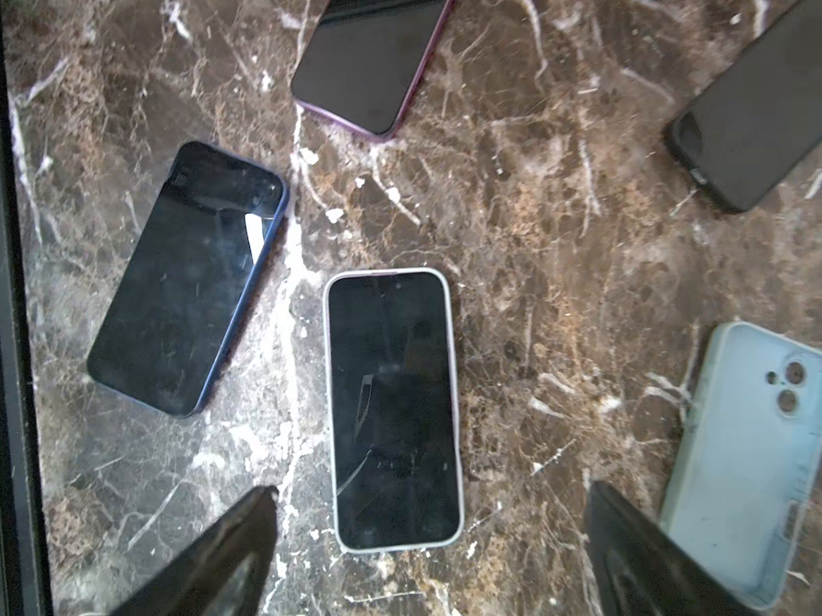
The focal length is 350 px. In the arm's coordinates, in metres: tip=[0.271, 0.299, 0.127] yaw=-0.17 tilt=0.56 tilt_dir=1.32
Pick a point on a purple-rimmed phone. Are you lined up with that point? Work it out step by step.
Purple-rimmed phone: pixel (369, 64)
Going straight down, the gripper lands at: (417, 414)
Gap right in the image ≈ -0.030 m
Gap up in the image ≈ 0.205 m
Image right, in the arm's axes = (cos(yaw), sin(yaw)) = (cos(-0.17), sin(-0.17)) = (0.986, -0.169)
Image up, in the arm's axes = (-sin(yaw), cos(yaw)) = (0.169, 0.986)
Move = gap right × image right + gap up × image up = -0.030 × (0.986, -0.169) + 0.205 × (0.169, 0.986) = (0.005, 0.207) m
Target = tip + move = (0.271, 0.299) + (0.005, 0.207) = (0.276, 0.506) m
Length of the move = √(0.005² + 0.207²) = 0.207 m
Lined up (within 0.02 m)? 0.207 ≥ 0.02, so no
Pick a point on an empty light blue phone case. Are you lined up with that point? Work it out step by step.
Empty light blue phone case: pixel (754, 453)
Going straight down, the gripper lands at: (417, 414)
Gap right in the image ≈ 0.209 m
Gap up in the image ≈ -0.026 m
Image right, in the arm's axes = (cos(yaw), sin(yaw)) = (cos(-0.17), sin(-0.17)) = (0.986, -0.169)
Image up, in the arm's axes = (-sin(yaw), cos(yaw)) = (0.169, 0.986)
Move = gap right × image right + gap up × image up = 0.209 × (0.986, -0.169) + (-0.026) × (0.169, 0.986) = (0.202, -0.061) m
Target = tip + move = (0.271, 0.299) + (0.202, -0.061) = (0.473, 0.238) m
Length of the move = √(0.202² + (-0.061)²) = 0.211 m
Lined up (within 0.02 m)? 0.211 ≥ 0.02, so no
